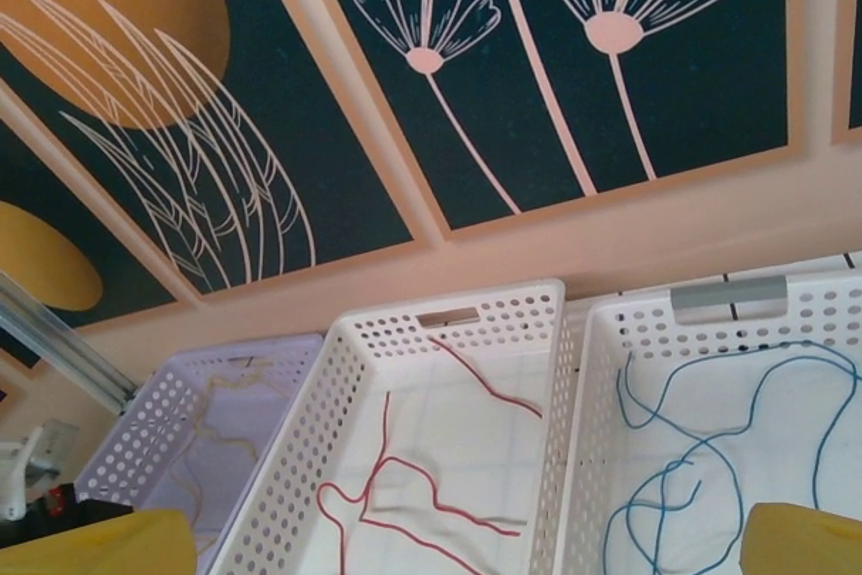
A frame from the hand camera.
**which way to nudge the arm for the white basket at <854, 313>, left or right
Answer in a sentence.**
In the photo, the white basket at <854, 313> is found to the right of the gripper.

**how far till the fingertips are even with the white basket at <854, 313>
Measure in inches. Answer in a sentence.**
Along the tool axis, the white basket at <854, 313> sits beyond the tool tip by 11.6 inches.

